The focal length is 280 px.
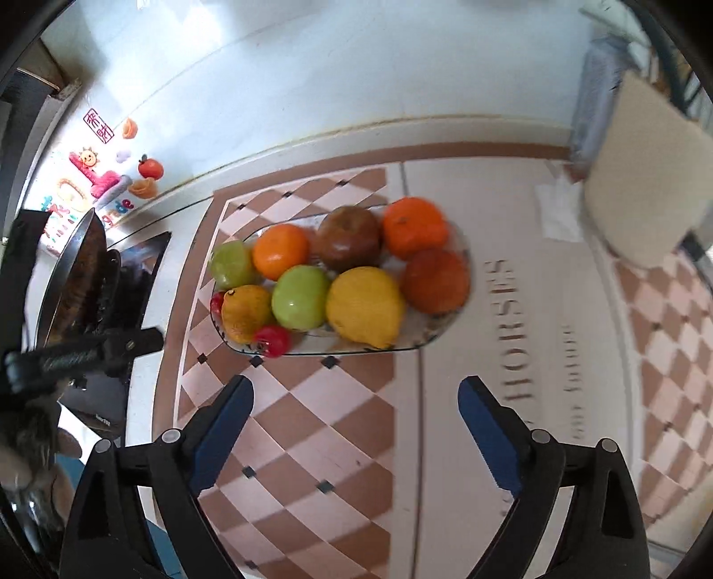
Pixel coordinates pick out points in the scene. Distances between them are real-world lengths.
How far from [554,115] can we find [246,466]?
61.6 centimetres

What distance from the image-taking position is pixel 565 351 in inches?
7.97

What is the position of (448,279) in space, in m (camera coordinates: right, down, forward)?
(0.071, -0.018, 0.201)

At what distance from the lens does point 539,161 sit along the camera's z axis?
298 mm

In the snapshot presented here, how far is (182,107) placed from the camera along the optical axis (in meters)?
0.27

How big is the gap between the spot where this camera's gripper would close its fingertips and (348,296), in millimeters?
88

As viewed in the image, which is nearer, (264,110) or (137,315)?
(264,110)

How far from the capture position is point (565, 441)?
6.66 inches

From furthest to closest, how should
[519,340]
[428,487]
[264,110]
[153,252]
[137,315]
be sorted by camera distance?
[153,252]
[137,315]
[264,110]
[519,340]
[428,487]

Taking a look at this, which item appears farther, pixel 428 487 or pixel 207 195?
pixel 207 195

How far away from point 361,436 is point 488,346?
0.456 feet

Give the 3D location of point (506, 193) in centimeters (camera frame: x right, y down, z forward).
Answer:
(19.0, -13.8, 28.8)

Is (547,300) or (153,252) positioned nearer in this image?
(547,300)

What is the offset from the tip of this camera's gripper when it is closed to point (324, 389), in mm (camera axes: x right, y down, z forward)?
(-29, 44, 119)

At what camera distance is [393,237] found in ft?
0.78

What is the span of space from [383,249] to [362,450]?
7.24 inches

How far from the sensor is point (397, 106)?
30.7 cm

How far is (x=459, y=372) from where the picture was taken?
0.736 ft

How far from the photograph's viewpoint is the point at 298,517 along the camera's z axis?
0.652 ft

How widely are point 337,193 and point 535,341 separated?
0.30 meters

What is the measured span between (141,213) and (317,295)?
536 mm

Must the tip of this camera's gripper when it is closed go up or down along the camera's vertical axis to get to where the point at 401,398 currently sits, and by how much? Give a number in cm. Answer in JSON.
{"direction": "down", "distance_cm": 4.7}

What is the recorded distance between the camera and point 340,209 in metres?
0.25

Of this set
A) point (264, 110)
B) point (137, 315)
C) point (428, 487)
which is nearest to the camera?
point (428, 487)

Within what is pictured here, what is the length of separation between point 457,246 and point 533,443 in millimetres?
221

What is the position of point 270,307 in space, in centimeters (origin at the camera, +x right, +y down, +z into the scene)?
(-7.8, 0.4, 24.8)

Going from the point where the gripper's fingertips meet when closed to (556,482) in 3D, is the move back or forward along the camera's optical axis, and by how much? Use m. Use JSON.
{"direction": "back", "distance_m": 0.081}
